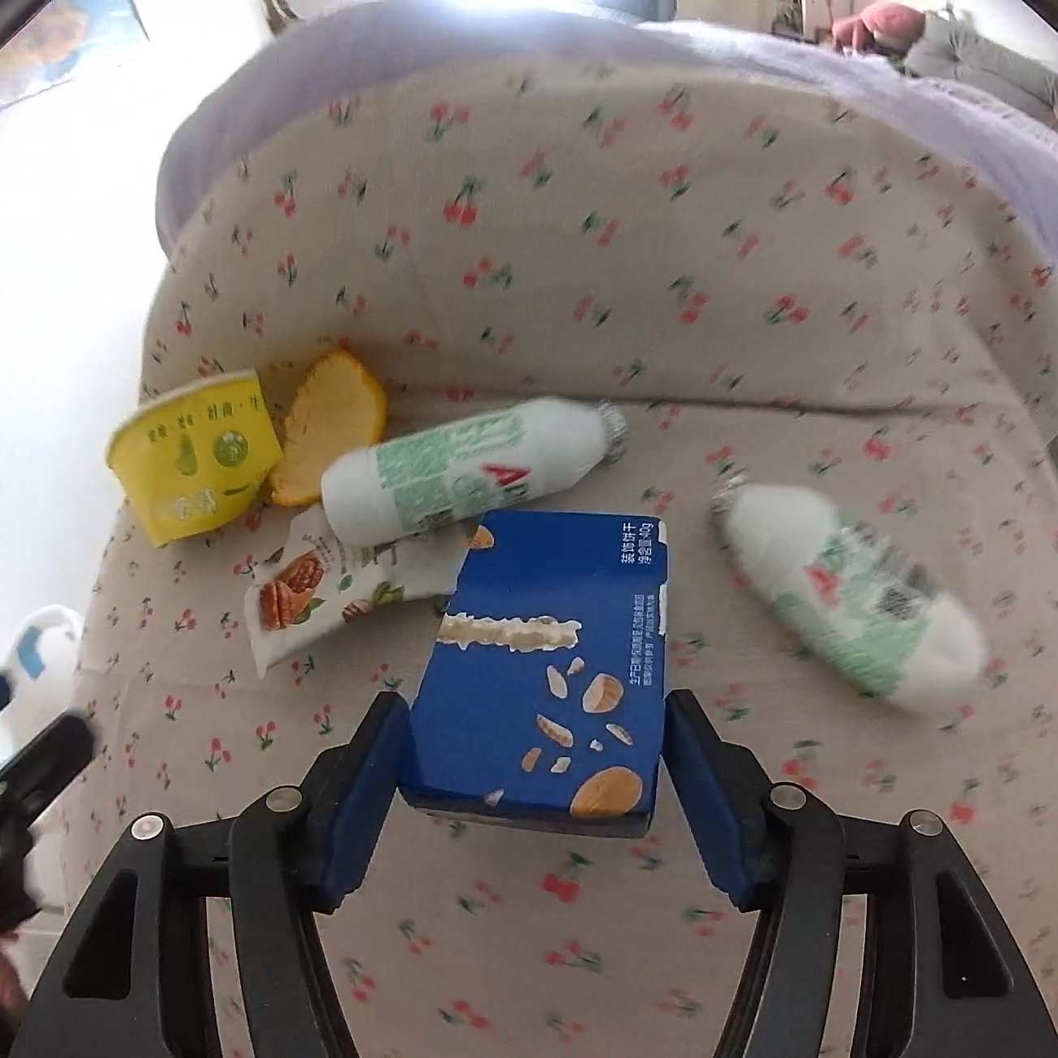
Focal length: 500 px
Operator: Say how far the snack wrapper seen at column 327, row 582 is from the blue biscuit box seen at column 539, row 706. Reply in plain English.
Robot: Around 0.116 m.
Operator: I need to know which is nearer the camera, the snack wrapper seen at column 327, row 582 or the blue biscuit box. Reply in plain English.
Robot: the blue biscuit box
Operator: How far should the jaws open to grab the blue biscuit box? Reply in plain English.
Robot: Maybe 0.056 m.
